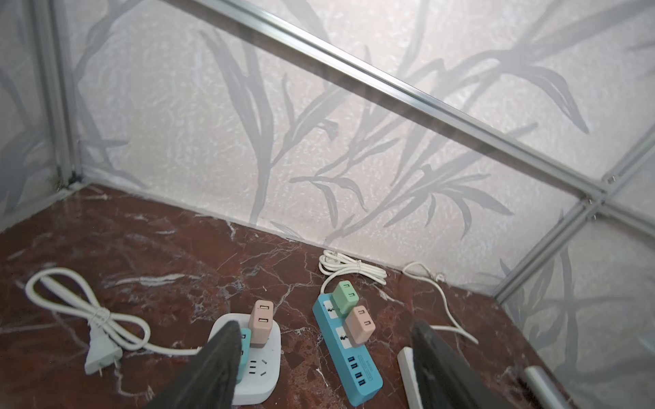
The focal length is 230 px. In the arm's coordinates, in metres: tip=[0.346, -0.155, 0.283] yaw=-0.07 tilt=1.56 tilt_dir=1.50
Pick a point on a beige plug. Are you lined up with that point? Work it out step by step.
Beige plug: at (261, 319)
Spot straight below the gripper: below the image
Error right in the image ≈ -0.005 m
Error up in the image ≈ 0.148 m
Image right, in the arm's axes = (cos(yaw), sin(yaw)) = (cos(-0.07), sin(-0.07)) = (0.998, -0.070)
Image up, in the arm's axes = (-sin(yaw), cos(yaw)) = (0.070, 0.998)
Move = error right * image right + error up * image up = -0.005 * (0.998, -0.070) + 0.148 * (0.070, 0.998) = (0.005, 0.148) m
Goal = tip + move = (0.346, -0.155) + (0.005, 0.148) = (0.351, -0.007) m
Length of the move = sqrt(0.005^2 + 0.148^2) = 0.148 m
Lined up (within 0.02 m)? 0.148 >= 0.02, so no
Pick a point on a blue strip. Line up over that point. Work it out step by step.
Blue strip: at (354, 368)
Spot straight below the gripper: below the image
Error right in the image ≈ 0.151 m
Error up in the image ≈ 0.142 m
Image right, in the arm's axes = (cos(yaw), sin(yaw)) = (cos(-0.07), sin(-0.07)) = (0.998, -0.070)
Image up, in the arm's axes = (-sin(yaw), cos(yaw)) = (0.070, 0.998)
Move = error right * image right + error up * image up = 0.151 * (0.998, -0.070) + 0.142 * (0.070, 0.998) = (0.161, 0.131) m
Goal = tip + move = (0.346, -0.155) + (0.161, 0.131) = (0.507, -0.024) m
Length of the move = sqrt(0.161^2 + 0.131^2) = 0.208 m
Lined up before moving (within 0.02 m)? 0.208 >= 0.02, so no
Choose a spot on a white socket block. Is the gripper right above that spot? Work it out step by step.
White socket block: at (262, 375)
Spot straight below the gripper: below the image
Error right in the image ≈ 0.017 m
Error up in the image ≈ 0.108 m
Image right, in the arm's axes = (cos(yaw), sin(yaw)) = (cos(-0.07), sin(-0.07)) = (0.998, -0.070)
Image up, in the arm's axes = (-sin(yaw), cos(yaw)) = (0.070, 0.998)
Move = error right * image right + error up * image up = 0.017 * (0.998, -0.070) + 0.108 * (0.070, 0.998) = (0.025, 0.107) m
Goal = tip + move = (0.346, -0.155) + (0.025, 0.107) = (0.371, -0.048) m
Length of the move = sqrt(0.025^2 + 0.107^2) = 0.110 m
Lined up (within 0.02 m)? 0.110 >= 0.02, so no
